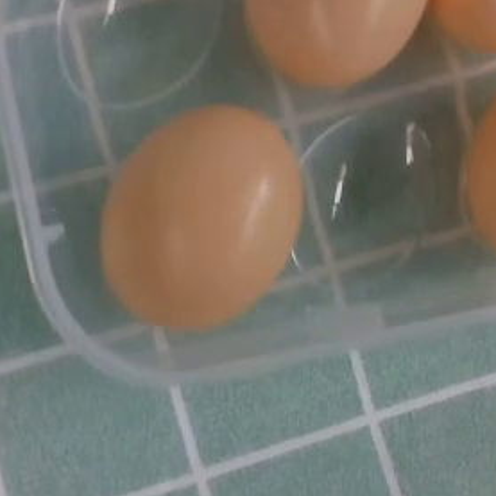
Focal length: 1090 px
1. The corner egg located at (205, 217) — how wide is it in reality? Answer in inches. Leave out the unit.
1.8
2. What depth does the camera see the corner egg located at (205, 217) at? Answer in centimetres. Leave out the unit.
23.8
